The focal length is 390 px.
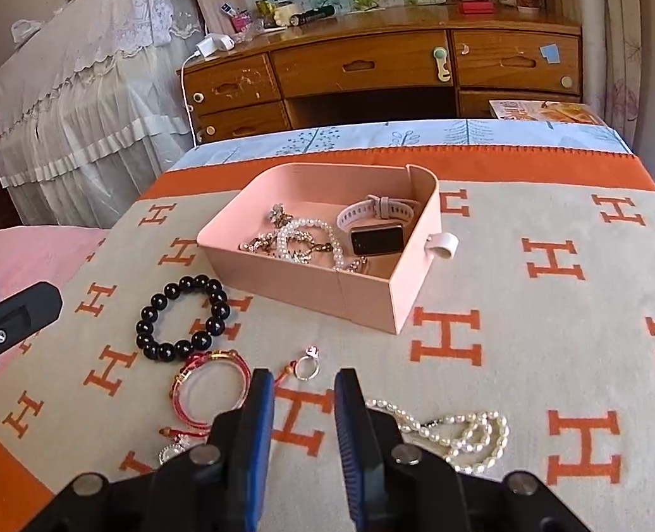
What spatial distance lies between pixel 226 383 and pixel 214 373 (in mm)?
15

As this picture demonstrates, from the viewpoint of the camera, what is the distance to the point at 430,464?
0.246 ft

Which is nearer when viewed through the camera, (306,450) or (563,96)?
(306,450)

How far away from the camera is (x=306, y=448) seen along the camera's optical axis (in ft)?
0.672

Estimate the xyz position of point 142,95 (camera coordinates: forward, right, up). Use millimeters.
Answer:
(1113, -617, 589)

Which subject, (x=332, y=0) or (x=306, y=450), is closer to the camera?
(x=306, y=450)

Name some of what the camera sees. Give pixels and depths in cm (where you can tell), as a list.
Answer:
- small ring (306,364)
- blanket (618,350): 19.4 cm
- pearl strand (454,432)

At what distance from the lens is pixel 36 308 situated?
0.428ft

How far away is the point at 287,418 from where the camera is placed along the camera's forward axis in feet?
0.727

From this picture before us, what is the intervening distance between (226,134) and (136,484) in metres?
1.279

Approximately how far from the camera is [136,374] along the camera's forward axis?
27.2 cm

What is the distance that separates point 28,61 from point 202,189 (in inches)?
71.89

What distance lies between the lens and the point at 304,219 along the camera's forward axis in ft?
1.152

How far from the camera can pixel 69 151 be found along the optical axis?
1.325 metres

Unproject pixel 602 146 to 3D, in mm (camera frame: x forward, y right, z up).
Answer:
(364, 334, 145)

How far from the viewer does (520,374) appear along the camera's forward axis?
0.677 feet

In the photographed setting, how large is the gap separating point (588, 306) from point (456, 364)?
109 mm

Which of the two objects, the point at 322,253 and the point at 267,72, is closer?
the point at 322,253
